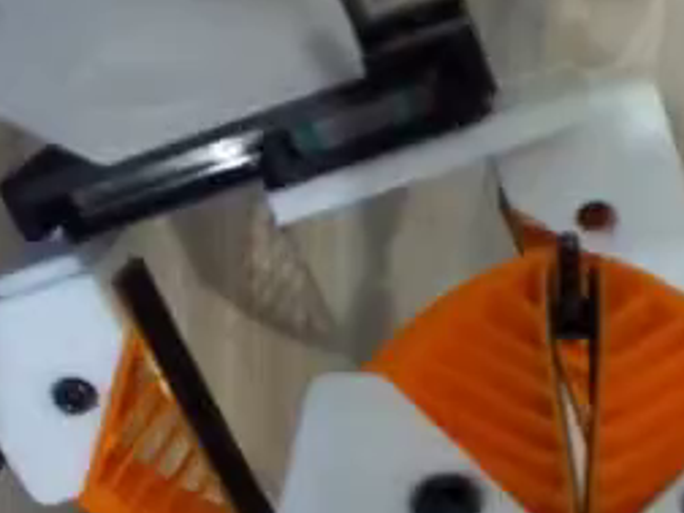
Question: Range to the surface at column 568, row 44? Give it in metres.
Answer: It's roughly 0.380 m from the lens.

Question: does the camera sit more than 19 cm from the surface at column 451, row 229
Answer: Yes.

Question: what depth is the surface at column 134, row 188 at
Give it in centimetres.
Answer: Around 22.2 cm.

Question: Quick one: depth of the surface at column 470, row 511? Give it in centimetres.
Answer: Looks like 13.8 cm.

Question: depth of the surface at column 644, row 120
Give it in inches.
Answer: Estimated at 8.2 in.

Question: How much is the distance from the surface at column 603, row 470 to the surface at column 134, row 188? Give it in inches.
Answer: Close to 4.8 in.

